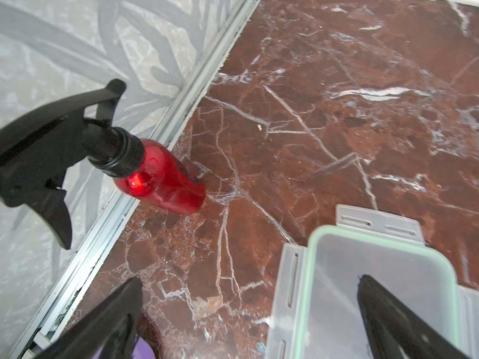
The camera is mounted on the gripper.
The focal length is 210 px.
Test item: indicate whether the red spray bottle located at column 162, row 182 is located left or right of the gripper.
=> With respect to the fingers, the red spray bottle located at column 162, row 182 is located on the left.
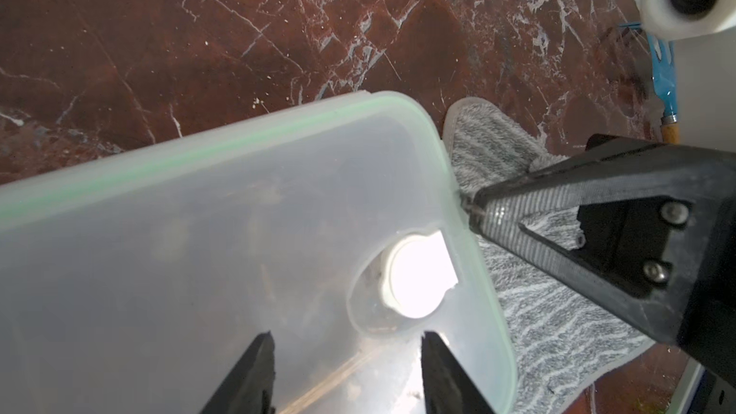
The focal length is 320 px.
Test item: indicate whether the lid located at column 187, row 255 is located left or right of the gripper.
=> With respect to the fingers, the lid located at column 187, row 255 is located on the left.
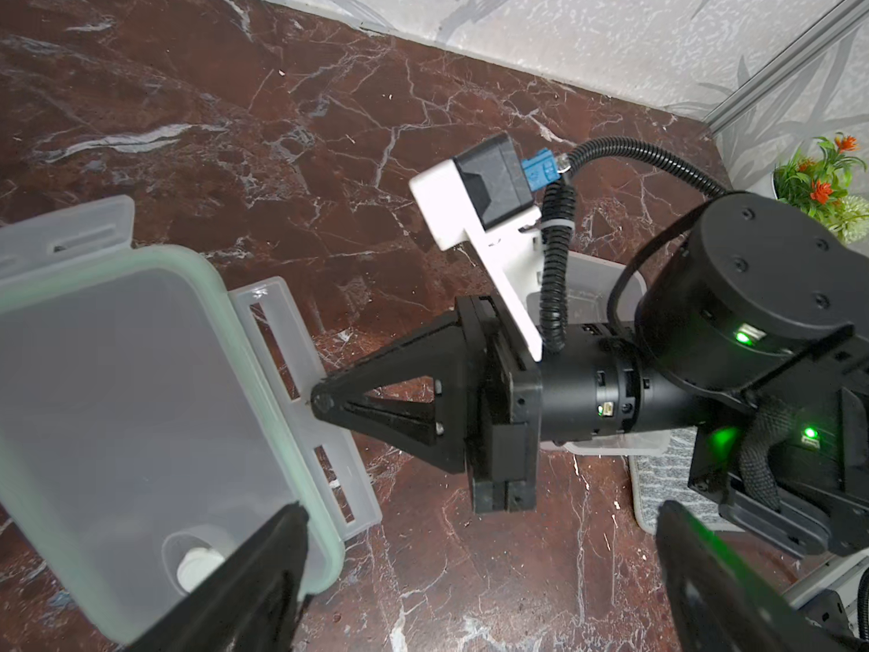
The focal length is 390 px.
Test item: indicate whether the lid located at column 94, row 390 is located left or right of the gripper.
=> With respect to the fingers, the lid located at column 94, row 390 is located on the left.
